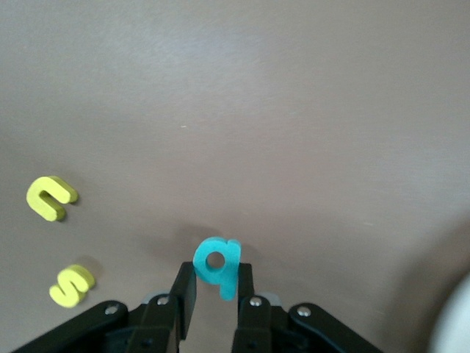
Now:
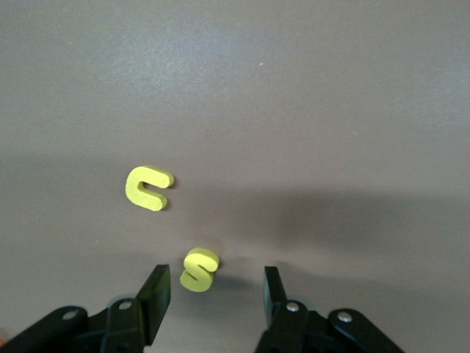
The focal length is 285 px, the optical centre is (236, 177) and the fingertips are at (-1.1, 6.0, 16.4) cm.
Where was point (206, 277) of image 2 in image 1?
[74, 294]
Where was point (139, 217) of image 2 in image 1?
[31, 222]
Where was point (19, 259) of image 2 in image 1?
out of view
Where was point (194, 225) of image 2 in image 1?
[81, 243]
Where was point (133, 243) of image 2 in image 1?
[19, 242]
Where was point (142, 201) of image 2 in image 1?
[39, 208]
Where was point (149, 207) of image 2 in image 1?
[44, 215]
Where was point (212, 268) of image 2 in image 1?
[82, 288]
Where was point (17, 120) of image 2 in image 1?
out of view
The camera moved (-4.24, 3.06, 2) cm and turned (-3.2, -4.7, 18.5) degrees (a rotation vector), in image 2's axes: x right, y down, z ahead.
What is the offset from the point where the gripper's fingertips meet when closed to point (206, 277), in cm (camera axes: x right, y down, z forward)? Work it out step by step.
Same point in image 1: (74, 294)
Lens distortion: small
Without the rotation = (74, 294) rotated by (3.2, 4.7, -18.5) degrees = (146, 311)
Shift in x = 146 - 206 = -60 px
Pixels from centre = 146 - 236 = -90 px
Depth = (focal length · move right - pixels from centre · move ahead) / shift = (285 · (-4.24) - (-90) · 2) / (-60) = (-1208.4 - (-180)) / (-60) = -1028.4 / (-60) = 17.1 cm
Right of the camera = (x - centre x) · depth / focal length = (206 - 236) · 17.1 / 285 = -1.8 cm
Down from the camera = (y - centre y) · depth / focal length = (277 - 177) · 17.1 / 285 = 6.0 cm
Offset = (right, down, depth) - fingertips = (-1.8, 6.0, 17.1) - (-1.1, 6.0, 16.4) = (-0.7, 0.0, 0.7) cm
Would closing now pinch that exact spot? maybe
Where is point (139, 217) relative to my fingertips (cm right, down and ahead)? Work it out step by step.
Same point in image 1: (31, 222)
Lens distortion: small
Without the rotation = (31, 222) rotated by (3.2, 4.7, -18.5) degrees = (87, 259)
Shift in x = 87 - 139 = -52 px
Pixels from centre = 87 - 236 = -149 px
Depth = (focal length · move right - pixels from centre · move ahead) / shift = (285 · (-4.24) - (-149) · 2) / (-52) = (-1208.4 - (-298)) / (-52) = -910.4 / (-52) = 17.5 cm
Right of the camera = (x - centre x) · depth / focal length = (139 - 236) · 17.5 / 285 = -6.0 cm
Down from the camera = (y - centre y) · depth / focal length = (217 - 177) · 17.5 / 285 = 2.5 cm
Offset = (right, down, depth) - fingertips = (-6.0, 2.5, 17.5) - (-1.1, 6.0, 16.4) = (-4.9, -3.5, 1.1) cm
Would closing now pinch that exact spot? no
